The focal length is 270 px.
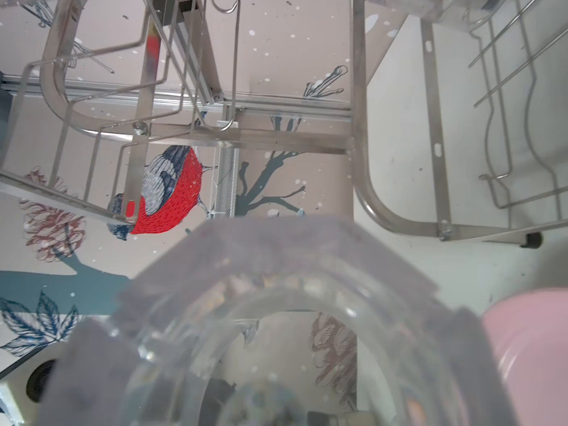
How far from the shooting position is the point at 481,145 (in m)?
0.271

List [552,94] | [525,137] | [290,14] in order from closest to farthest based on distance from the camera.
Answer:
[552,94], [525,137], [290,14]

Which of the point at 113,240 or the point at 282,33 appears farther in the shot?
the point at 113,240

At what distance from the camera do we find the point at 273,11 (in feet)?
1.705

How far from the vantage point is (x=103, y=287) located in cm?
72.7

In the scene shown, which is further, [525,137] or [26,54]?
[26,54]

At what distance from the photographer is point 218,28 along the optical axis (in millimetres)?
563

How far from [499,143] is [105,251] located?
0.846 metres

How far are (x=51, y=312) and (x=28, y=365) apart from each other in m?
0.700

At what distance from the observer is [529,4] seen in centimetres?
21.8

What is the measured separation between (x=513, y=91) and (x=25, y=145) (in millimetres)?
1041

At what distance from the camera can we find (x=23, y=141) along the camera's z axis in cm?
75.6

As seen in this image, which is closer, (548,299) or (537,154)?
(548,299)

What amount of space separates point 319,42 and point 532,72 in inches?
17.94

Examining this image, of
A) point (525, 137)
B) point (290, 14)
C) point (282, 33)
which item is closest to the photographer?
point (525, 137)

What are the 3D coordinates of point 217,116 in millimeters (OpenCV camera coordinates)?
(-190, -260, 787)

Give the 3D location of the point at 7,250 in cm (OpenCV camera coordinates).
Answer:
(-70.2, 8.8, 72.5)

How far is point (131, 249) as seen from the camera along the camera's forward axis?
74.0cm

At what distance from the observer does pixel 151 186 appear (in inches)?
29.97

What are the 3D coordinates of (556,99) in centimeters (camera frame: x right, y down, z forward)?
(21.0, -8.1, 19.7)

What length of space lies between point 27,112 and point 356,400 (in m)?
1.116

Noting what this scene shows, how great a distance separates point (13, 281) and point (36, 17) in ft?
1.909

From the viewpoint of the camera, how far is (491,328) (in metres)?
0.205
